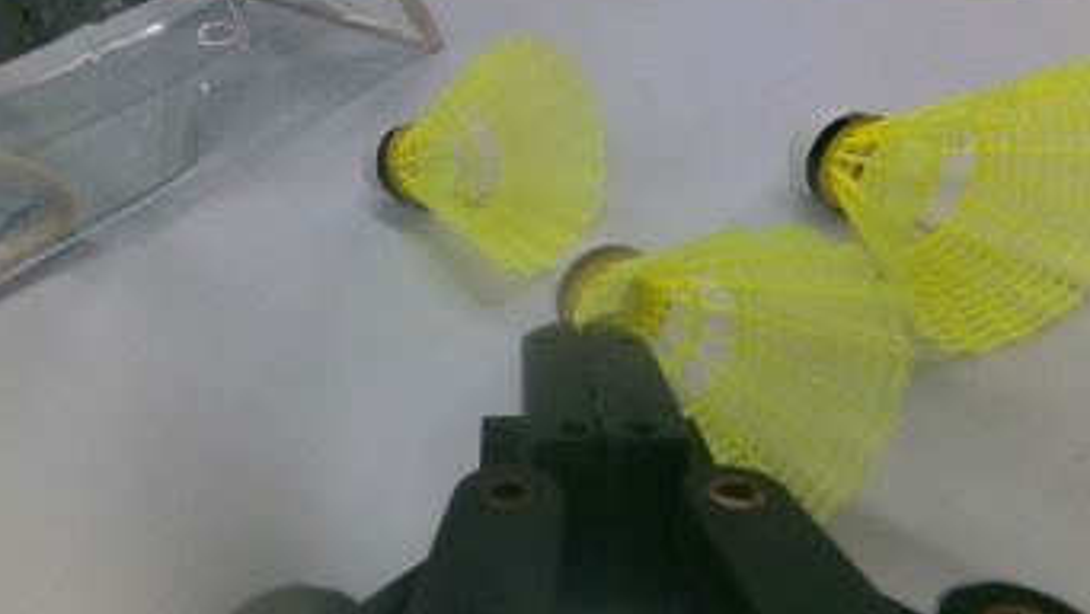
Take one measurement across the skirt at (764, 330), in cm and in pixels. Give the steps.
Physical span ≈ 6.0 cm
Opposite edges: (678, 246), (882, 445)
Span in pixels = √((882 - 678)² + (445 - 246)²) = 285 px
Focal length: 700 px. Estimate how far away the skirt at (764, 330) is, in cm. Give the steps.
Depth = focal length × physical span / span in pixels = 700 × 6.0 / 285 = 14.7 cm
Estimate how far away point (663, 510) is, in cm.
8.0
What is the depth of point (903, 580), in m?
0.133
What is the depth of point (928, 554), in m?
0.135
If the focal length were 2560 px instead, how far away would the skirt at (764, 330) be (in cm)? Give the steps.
Depth = focal length × physical span / span in pixels = 2560 × 6.0 / 285 = 53.9 cm
